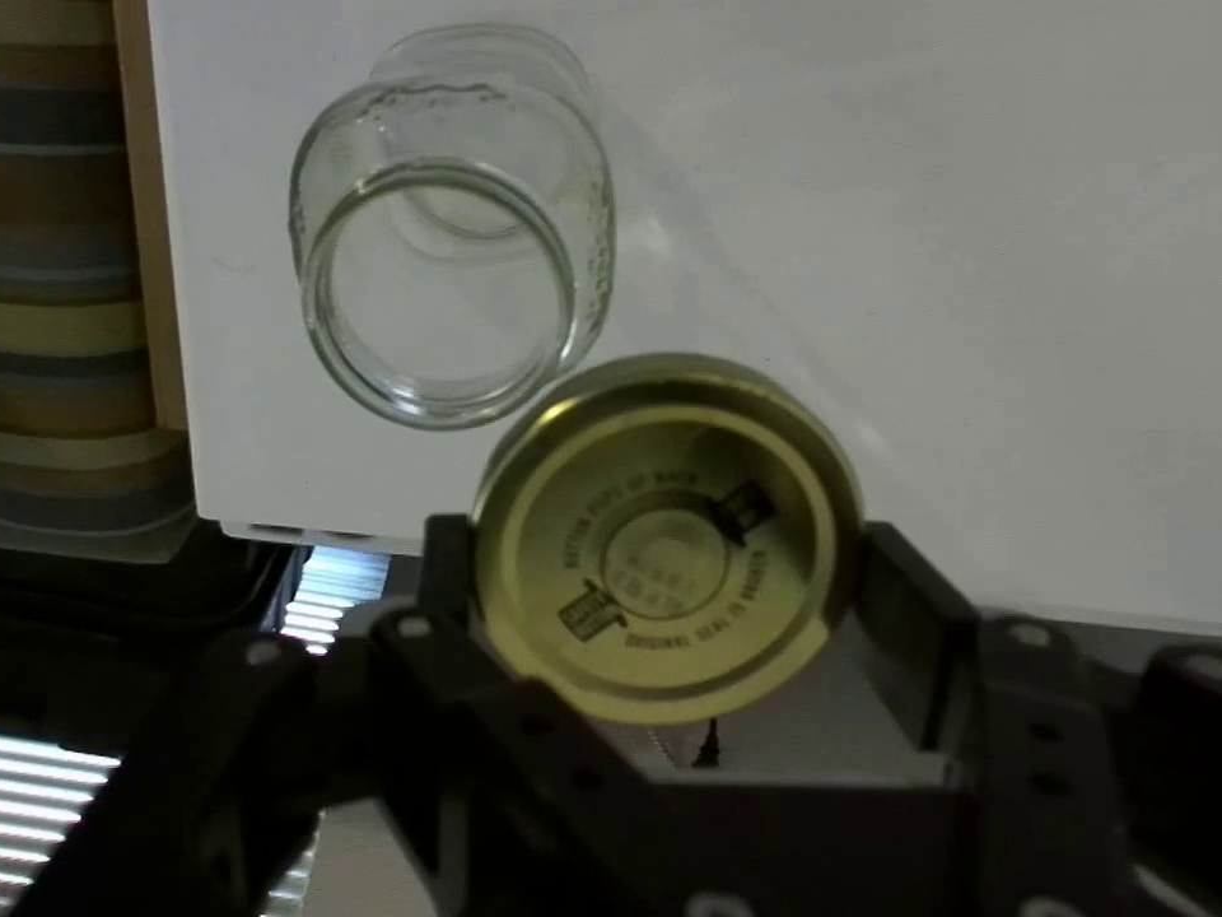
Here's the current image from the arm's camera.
Width of the gold lid please. (in cm) 6.2
How far is the gold lid from me, looking through this camera? (in cm) 15.8
